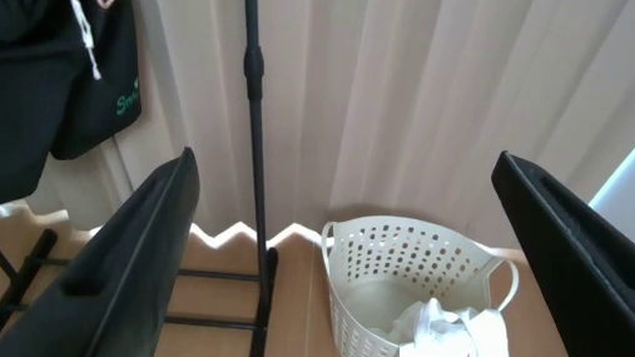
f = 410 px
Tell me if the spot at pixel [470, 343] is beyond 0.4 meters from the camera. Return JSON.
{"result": true}
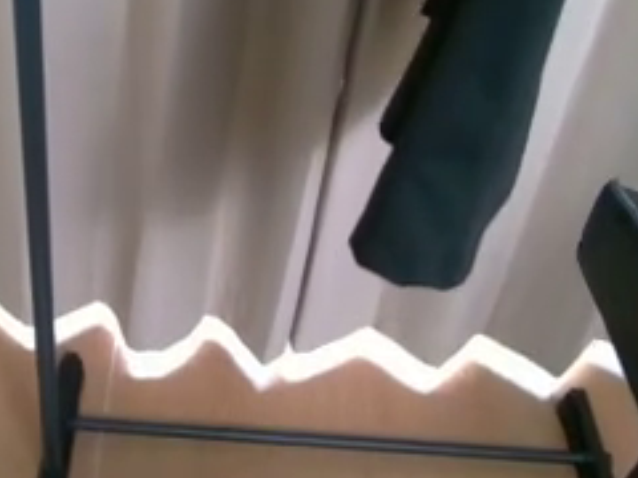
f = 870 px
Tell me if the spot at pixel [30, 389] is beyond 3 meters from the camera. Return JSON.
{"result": false}
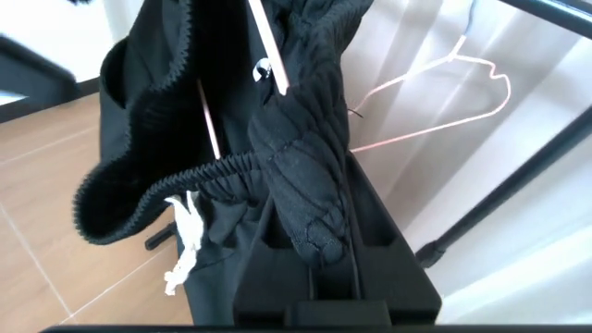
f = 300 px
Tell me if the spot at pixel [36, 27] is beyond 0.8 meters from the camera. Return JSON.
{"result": true}
